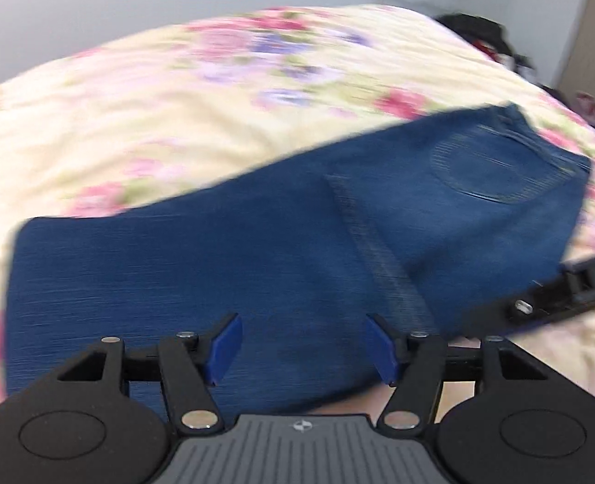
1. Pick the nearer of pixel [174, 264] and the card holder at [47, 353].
not in view
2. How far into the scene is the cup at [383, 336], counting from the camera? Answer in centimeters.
not in frame
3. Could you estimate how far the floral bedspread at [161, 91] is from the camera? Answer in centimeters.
around 46.2 centimeters
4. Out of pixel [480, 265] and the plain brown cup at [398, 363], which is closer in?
not visible
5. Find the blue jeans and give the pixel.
[253, 252]
